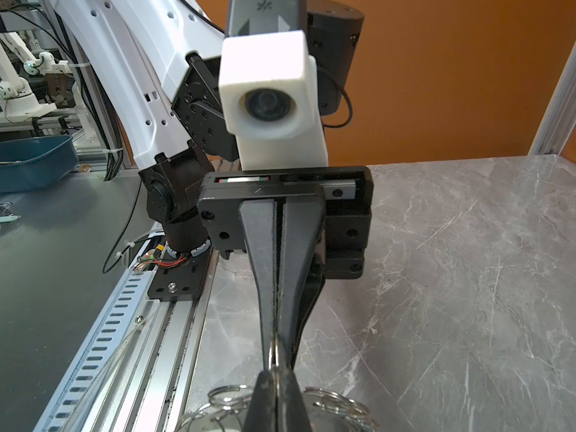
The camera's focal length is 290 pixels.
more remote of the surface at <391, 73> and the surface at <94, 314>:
the surface at <391, 73>
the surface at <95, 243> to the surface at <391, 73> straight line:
64.8 centimeters
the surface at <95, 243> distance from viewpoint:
47.2 centimeters
